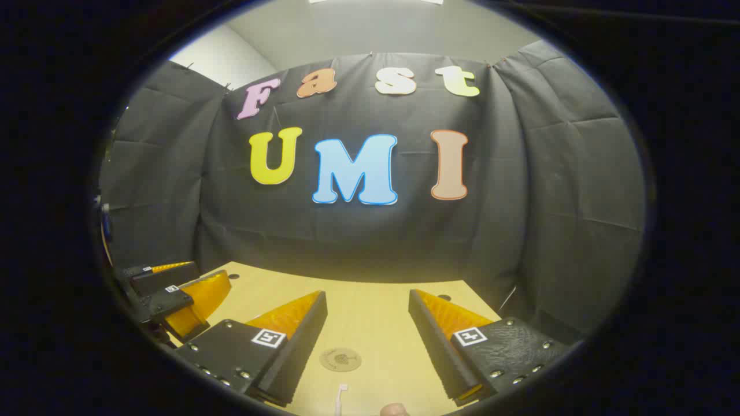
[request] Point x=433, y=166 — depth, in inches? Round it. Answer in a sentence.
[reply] Point x=433, y=166 is at a depth of 25 in.
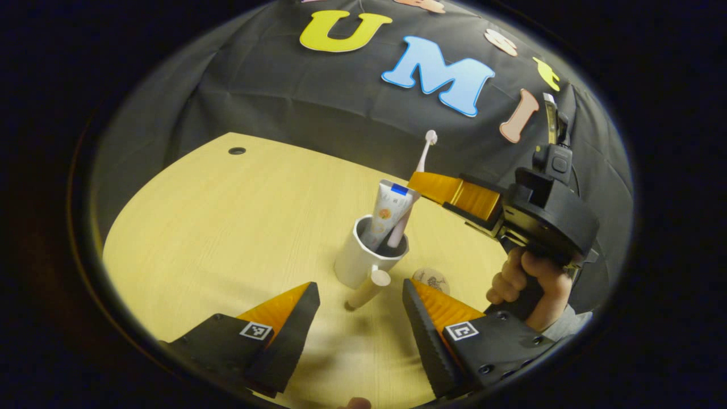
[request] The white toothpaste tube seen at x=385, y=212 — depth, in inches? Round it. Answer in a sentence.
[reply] The white toothpaste tube seen at x=385, y=212 is at a depth of 8 in.
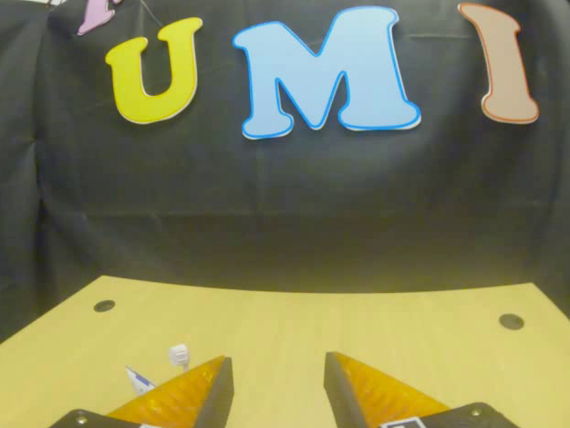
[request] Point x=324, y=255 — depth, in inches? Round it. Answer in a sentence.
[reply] Point x=324, y=255 is at a depth of 23 in.
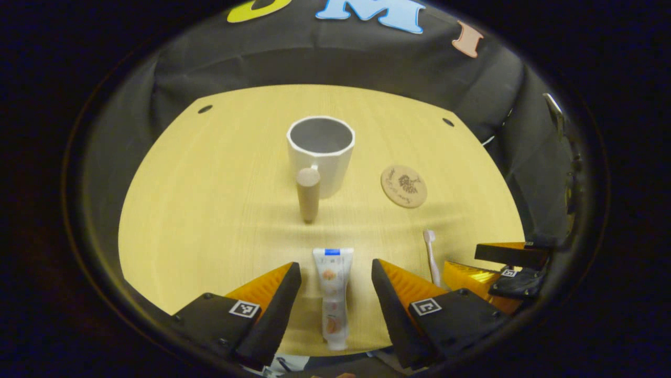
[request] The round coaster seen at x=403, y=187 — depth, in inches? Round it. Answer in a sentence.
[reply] The round coaster seen at x=403, y=187 is at a depth of 11 in.
